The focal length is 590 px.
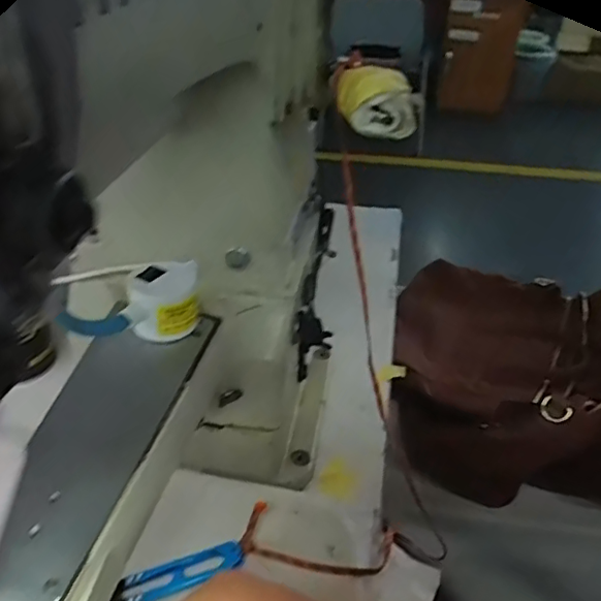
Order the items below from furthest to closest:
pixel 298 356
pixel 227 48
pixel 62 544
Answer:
pixel 298 356 → pixel 227 48 → pixel 62 544

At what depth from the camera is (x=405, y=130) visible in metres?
0.29

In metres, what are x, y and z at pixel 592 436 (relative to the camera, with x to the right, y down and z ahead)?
(0.303, 0.141, 0.612)

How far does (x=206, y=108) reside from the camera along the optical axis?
0.30 metres

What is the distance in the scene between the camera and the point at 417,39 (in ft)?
7.58

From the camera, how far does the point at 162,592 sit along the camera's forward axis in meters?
0.34

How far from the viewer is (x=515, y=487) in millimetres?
649

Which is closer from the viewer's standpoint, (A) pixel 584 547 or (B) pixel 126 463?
(B) pixel 126 463

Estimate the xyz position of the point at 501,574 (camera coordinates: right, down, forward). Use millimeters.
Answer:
(240, 327, 703)

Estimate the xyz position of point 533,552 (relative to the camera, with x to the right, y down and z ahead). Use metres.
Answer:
(0.269, 0.292, 0.682)

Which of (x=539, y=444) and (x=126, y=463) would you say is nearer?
(x=126, y=463)

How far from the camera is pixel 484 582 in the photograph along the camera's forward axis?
71.2cm

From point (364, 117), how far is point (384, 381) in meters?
0.30

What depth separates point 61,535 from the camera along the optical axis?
229 millimetres

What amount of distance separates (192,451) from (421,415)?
1.082 feet

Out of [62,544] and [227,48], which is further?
[227,48]

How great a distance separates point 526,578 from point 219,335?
0.57 metres

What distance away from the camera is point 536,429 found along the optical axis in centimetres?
62.6

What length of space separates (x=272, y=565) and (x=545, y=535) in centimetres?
43.9

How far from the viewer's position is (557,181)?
2693 mm

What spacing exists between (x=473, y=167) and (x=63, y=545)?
277.4 centimetres

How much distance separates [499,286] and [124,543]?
70.7cm

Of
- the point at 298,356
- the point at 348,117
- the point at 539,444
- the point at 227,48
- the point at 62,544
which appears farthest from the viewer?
the point at 539,444
